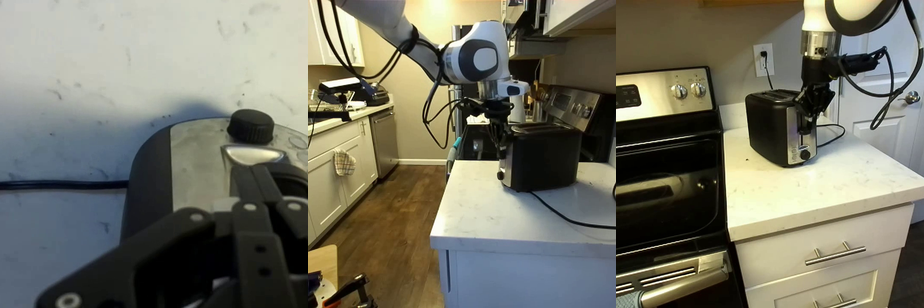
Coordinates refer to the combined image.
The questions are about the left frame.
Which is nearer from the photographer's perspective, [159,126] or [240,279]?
[240,279]

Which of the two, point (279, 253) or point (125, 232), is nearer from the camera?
point (279, 253)

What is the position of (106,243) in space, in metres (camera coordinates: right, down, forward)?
(-0.041, 0.079, 0.340)

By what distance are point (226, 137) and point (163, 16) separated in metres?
0.088

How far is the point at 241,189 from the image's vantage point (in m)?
0.143

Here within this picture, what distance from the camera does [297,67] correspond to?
0.256 metres

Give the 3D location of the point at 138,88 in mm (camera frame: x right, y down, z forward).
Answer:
(-10, -46, 270)

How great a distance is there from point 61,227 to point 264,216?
245 millimetres

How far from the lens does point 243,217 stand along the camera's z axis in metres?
0.120

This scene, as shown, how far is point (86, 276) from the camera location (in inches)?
3.76

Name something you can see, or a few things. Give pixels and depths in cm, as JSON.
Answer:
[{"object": "black knob", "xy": [250, 127], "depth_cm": 22.3}, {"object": "black rounded lever", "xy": [295, 178], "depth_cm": 19.5}]

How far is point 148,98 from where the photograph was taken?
273 mm

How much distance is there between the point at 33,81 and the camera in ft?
0.891

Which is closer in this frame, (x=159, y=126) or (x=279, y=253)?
(x=279, y=253)

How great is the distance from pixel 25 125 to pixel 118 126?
68mm

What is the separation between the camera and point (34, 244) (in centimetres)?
34.4

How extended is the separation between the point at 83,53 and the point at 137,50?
0.036 metres

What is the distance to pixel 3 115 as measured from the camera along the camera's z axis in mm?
285
